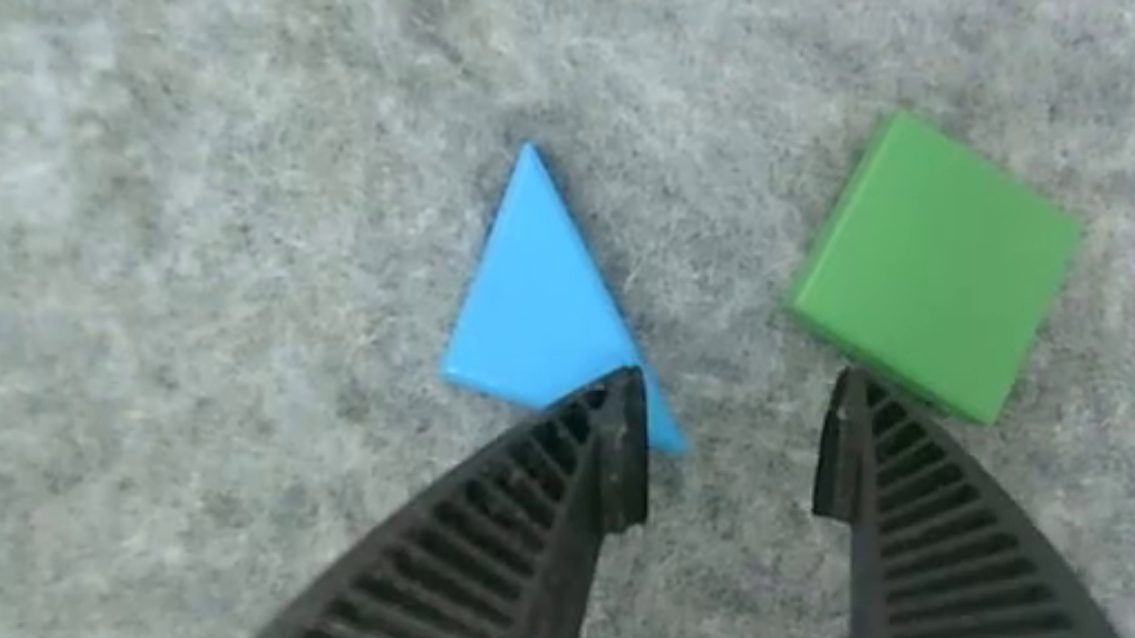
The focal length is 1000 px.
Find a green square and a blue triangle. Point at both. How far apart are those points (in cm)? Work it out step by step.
Green square: pixel (933, 273), depth ≈ 15.0 cm
Blue triangle: pixel (538, 331), depth ≈ 13.7 cm
Gap in the image plane ≈ 5.7 cm
Depth gap = 15.0 − 13.7 = 1.3 cm
Straight-line distance = √(gap in the image plane² + depth gap²) = √(5.7² + 1.3²) = 5.8 cm
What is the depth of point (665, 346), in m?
0.149
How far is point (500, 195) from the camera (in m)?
0.146
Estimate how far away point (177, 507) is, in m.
0.130
